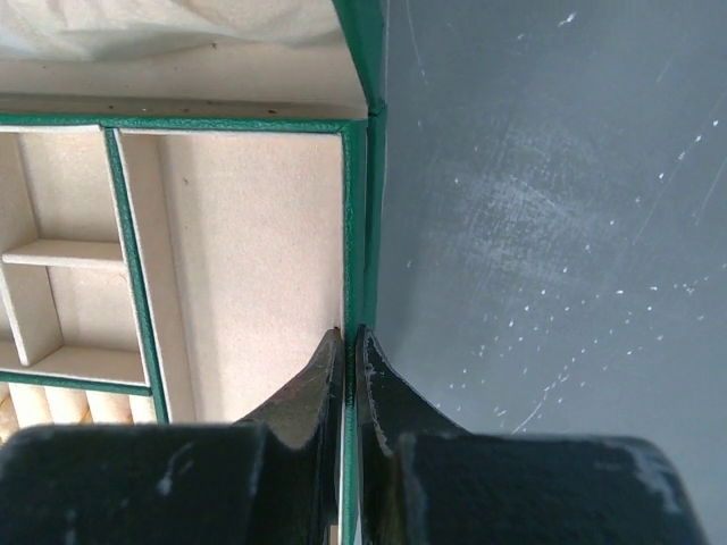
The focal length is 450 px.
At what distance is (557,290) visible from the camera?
226mm

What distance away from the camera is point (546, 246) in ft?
0.71

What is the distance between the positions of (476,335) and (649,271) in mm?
90

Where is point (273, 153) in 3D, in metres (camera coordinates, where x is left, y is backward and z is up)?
(0.027, -0.135, 0.037)

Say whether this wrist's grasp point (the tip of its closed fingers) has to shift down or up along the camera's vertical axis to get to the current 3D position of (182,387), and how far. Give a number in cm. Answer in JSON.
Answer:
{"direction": "down", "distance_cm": 2.0}

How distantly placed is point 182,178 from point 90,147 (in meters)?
0.03

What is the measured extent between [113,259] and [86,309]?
32 millimetres

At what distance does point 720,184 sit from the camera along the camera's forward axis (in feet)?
0.64

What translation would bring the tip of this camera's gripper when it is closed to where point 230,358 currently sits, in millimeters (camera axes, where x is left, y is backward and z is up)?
(45, -12, -10)

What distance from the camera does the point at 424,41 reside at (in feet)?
0.61

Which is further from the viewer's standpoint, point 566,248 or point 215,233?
point 566,248

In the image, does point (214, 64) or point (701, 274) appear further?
point (701, 274)

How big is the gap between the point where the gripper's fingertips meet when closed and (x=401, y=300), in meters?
0.09

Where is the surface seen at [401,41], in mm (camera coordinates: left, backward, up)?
(-16, -185, 99)

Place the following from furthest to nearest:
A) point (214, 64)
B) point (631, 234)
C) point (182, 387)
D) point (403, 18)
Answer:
point (631, 234) > point (403, 18) > point (182, 387) > point (214, 64)

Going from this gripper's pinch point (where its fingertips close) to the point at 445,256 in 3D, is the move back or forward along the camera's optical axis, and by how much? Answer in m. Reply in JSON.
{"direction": "forward", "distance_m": 0.076}

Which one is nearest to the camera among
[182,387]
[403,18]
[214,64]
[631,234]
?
[214,64]

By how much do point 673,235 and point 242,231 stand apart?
0.20 m

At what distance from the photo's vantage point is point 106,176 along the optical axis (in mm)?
145

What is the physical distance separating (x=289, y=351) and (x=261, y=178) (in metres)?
0.06

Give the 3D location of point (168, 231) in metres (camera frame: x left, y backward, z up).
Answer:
(0.064, -0.145, 0.015)

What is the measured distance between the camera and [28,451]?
1.28 inches

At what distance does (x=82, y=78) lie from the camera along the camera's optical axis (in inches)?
5.55

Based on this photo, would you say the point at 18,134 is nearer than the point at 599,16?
Yes

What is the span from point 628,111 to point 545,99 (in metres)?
0.04

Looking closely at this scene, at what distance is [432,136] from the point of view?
200 mm

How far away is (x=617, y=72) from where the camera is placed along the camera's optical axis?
18.2 centimetres
